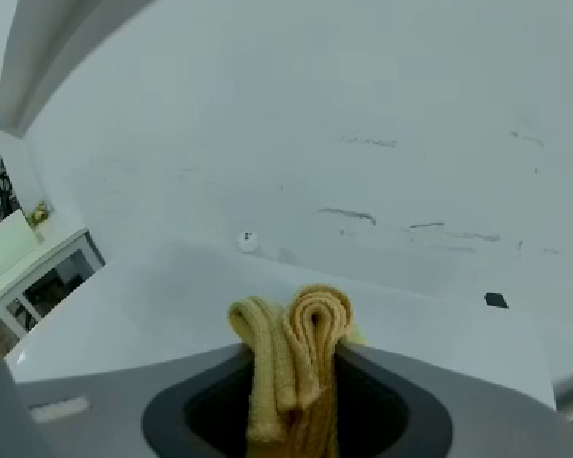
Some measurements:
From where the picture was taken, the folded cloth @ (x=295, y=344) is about 8.2cm away.
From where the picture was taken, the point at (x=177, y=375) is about 6.4cm away.
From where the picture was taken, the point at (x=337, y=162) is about 26.4cm away.
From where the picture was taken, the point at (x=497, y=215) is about 19.9cm away.
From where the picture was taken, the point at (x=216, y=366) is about 7.3cm away.
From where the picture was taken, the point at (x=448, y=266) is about 25.7cm away.
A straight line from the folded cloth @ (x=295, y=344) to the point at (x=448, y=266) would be 28.3cm long.
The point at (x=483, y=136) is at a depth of 17.4cm.
